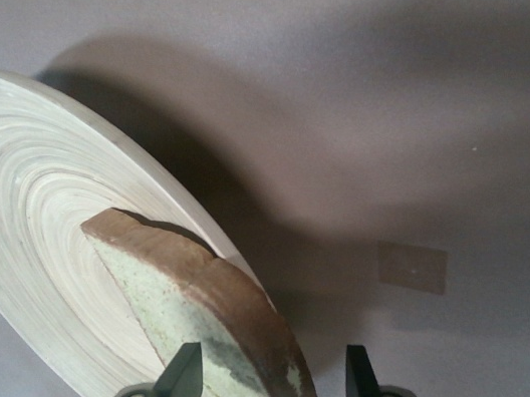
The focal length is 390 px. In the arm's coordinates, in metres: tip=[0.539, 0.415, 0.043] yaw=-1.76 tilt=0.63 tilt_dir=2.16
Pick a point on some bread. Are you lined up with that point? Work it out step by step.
Bread: pixel (210, 323)
Spot straight below the gripper: (276, 364)
Error right in the picture ≈ -0.017 m
Error up in the picture ≈ 0.031 m
Picture right, in the arm's axes = (cos(yaw), sin(yaw)) = (cos(-1.76), sin(-1.76)) = (-0.188, -0.982)
Picture up, in the arm's axes = (-sin(yaw), cos(yaw)) = (0.982, -0.188)
Move = error right × picture right + error up × picture up = -0.017 × (-0.188, -0.982) + 0.031 × (0.982, -0.188) = (0.034, 0.011) m
Target = tip + move = (0.539, 0.415) + (0.034, 0.011) = (0.573, 0.426) m
Length of the move = √(0.034² + 0.011²) = 0.036 m
Lined up (within 0.02 m)? 0.036 ≥ 0.02, so no
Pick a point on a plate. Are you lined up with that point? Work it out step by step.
Plate: pixel (38, 212)
Spot straight below the gripper: (276, 364)
Error right in the picture ≈ -0.198 m
Error up in the picture ≈ 0.010 m
Picture right, in the arm's axes = (cos(yaw), sin(yaw)) = (cos(-1.76), sin(-1.76)) = (-0.188, -0.982)
Picture up, in the arm's axes = (-sin(yaw), cos(yaw)) = (0.982, -0.188)
Move = error right × picture right + error up × picture up = -0.198 × (-0.188, -0.982) + 0.010 × (0.982, -0.188) = (0.047, 0.193) m
Target = tip + move = (0.539, 0.415) + (0.047, 0.193) = (0.586, 0.608) m
Length of the move = √(0.047² + 0.193²) = 0.199 m
Lined up (within 0.02 m)? 0.199 ≥ 0.02, so no
